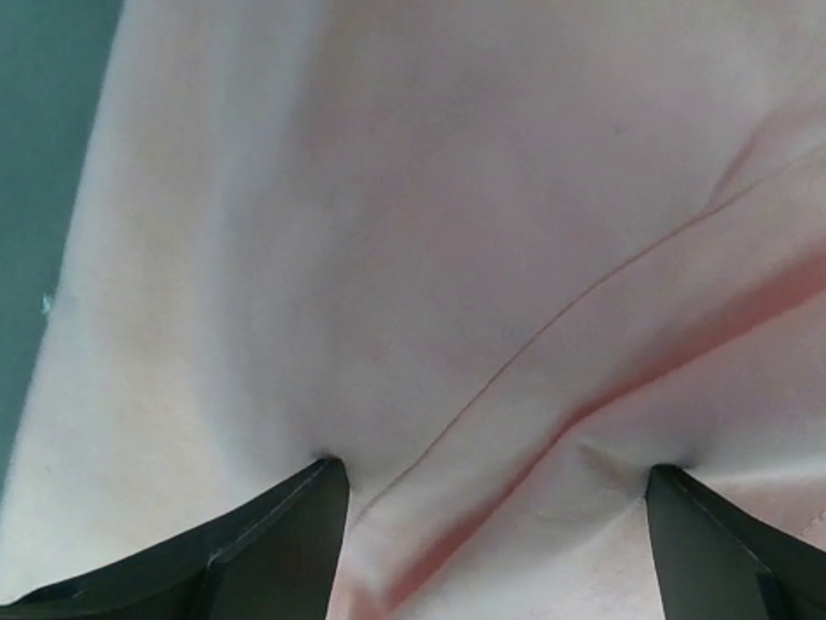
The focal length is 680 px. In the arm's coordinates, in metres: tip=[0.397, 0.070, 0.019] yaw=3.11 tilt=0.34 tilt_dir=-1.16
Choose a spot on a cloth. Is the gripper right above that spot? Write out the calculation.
Cloth: at (508, 248)
Where the gripper would land: (492, 477)
Error right in the picture ~ 0.003 m
Error up in the picture ~ 0.051 m
Picture right, in the arm's axes = (cos(yaw), sin(yaw)) = (cos(3.11), sin(3.11)) = (-1.000, 0.032)
Picture up, in the arm's axes = (-sin(yaw), cos(yaw)) = (-0.032, -1.000)
Move = error right * picture right + error up * picture up = 0.003 * (-1.000, 0.032) + 0.051 * (-0.032, -1.000) = (-0.005, -0.051) m
Target = tip + move = (0.397, 0.070) + (-0.005, -0.051) = (0.392, 0.019) m
Distance to move = sqrt((-0.005)**2 + (-0.051)**2) = 0.051 m
Lined up (within 0.02 m)? 0.051 >= 0.02, so no
